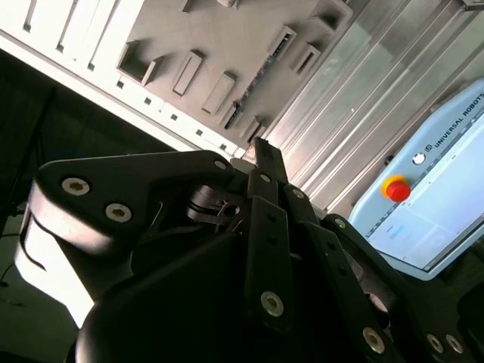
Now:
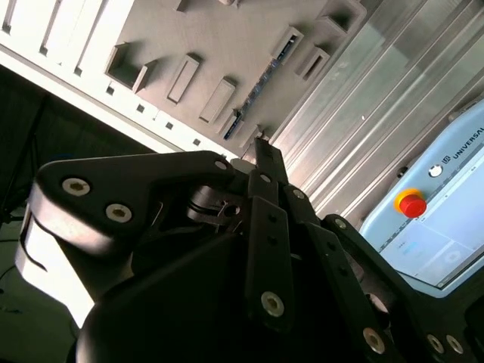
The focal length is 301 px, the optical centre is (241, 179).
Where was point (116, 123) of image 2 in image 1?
[125, 114]
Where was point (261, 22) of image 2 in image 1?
[258, 21]
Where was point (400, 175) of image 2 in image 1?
[387, 162]
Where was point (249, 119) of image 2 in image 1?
[248, 111]
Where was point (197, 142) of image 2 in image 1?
[200, 132]
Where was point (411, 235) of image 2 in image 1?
[397, 219]
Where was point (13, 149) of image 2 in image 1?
[19, 145]
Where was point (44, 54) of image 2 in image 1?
[61, 51]
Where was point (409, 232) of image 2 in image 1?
[396, 217]
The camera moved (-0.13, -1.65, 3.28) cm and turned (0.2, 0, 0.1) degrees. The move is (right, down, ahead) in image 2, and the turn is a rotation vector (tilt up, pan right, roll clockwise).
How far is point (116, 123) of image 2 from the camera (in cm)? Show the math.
Match in image 1: (125, 114)
Lens distortion: small
With the camera's turn undone = (125, 114) rotated by (-0.2, 0, -0.1) degrees = (125, 115)
Disparity in x = 125 - 116 = 9 px, too small to triangulate
Depth ≈ 37.4 cm
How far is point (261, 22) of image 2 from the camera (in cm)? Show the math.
Match in image 1: (258, 21)
Lens distortion: small
With the camera's turn undone = (258, 21) rotated by (-0.2, 0, -0.1) degrees = (258, 22)
Disparity in x = 258 - 261 = -3 px, too small to triangulate
Depth ≈ 31.9 cm
